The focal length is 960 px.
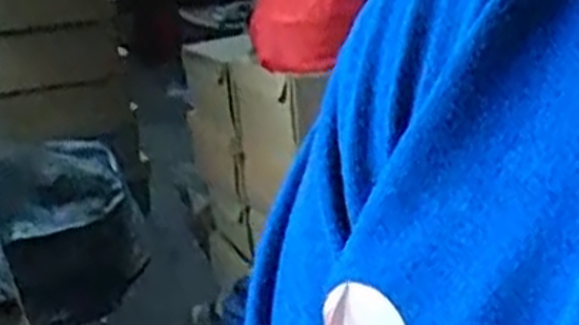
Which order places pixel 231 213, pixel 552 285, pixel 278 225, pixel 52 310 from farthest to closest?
1. pixel 52 310
2. pixel 231 213
3. pixel 278 225
4. pixel 552 285

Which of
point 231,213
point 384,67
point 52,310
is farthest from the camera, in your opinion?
point 52,310

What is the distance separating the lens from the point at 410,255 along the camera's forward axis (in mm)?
201

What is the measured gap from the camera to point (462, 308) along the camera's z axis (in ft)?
0.617

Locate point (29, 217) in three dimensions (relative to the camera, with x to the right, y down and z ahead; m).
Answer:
(-0.419, 0.088, 1.582)

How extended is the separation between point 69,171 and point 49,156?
0.208 feet

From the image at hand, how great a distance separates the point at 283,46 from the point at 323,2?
7.0cm

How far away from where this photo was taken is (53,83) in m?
2.145

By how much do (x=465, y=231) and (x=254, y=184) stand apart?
3.640 ft

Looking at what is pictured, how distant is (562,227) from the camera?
182mm

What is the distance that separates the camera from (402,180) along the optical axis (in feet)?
0.678

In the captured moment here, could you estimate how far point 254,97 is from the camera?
1267 millimetres

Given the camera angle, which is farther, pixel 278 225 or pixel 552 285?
pixel 278 225

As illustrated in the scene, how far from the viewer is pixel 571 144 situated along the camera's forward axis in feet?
0.614

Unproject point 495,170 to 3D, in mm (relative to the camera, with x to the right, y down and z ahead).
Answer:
(43, 2, 196)

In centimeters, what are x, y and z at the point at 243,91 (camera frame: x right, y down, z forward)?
(-6.0, -9.2, 125.5)

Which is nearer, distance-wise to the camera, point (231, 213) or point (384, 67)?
point (384, 67)

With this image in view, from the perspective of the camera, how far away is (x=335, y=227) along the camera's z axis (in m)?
0.236

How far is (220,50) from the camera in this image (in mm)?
1472

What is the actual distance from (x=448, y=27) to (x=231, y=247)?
1.153m

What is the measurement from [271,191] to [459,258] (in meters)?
1.132

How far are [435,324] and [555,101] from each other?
0.167 ft

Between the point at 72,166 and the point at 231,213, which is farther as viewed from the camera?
the point at 72,166
